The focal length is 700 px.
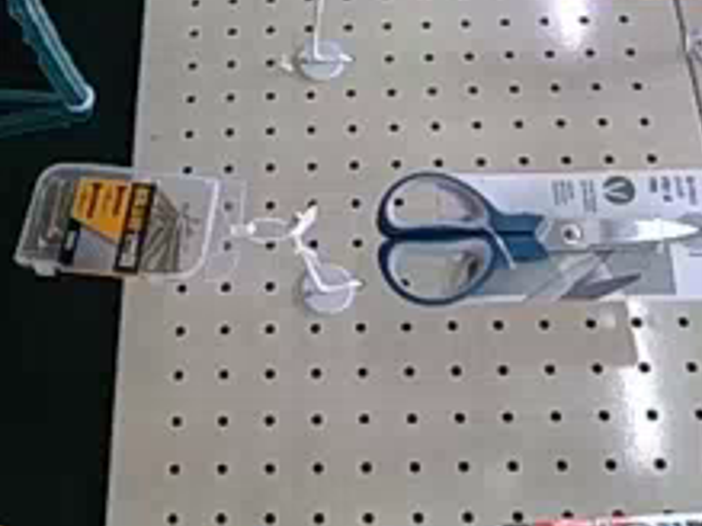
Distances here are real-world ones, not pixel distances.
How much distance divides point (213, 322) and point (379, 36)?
0.25 m

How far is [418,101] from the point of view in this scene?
510 millimetres

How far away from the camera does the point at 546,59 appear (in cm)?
52.7

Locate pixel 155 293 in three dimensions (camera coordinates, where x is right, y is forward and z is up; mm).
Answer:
(-132, 454, -21)

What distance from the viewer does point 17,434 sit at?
461mm

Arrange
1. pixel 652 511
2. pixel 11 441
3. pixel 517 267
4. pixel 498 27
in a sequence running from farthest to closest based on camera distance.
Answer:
pixel 498 27, pixel 11 441, pixel 652 511, pixel 517 267

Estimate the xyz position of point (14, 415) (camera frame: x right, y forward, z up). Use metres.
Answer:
(-0.238, 0.465, -0.108)

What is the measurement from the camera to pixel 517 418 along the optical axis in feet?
1.43

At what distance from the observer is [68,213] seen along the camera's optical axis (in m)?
0.37

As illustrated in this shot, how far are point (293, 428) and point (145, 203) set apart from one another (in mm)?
164

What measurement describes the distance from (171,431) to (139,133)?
0.704 feet

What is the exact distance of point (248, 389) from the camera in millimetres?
434

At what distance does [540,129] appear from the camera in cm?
50.5

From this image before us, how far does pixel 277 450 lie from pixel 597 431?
7.69 inches

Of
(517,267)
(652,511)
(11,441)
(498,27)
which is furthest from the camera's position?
(498,27)

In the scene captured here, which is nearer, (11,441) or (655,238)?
(655,238)

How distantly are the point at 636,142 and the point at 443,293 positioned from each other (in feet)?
0.72

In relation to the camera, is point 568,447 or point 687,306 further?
point 687,306

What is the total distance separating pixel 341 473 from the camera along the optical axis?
0.42 meters

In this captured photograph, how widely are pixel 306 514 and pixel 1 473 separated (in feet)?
0.72

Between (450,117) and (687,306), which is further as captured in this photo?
(450,117)

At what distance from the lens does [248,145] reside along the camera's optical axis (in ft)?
1.61

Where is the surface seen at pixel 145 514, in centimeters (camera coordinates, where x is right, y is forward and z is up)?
(-12.5, 40.5, -15.3)
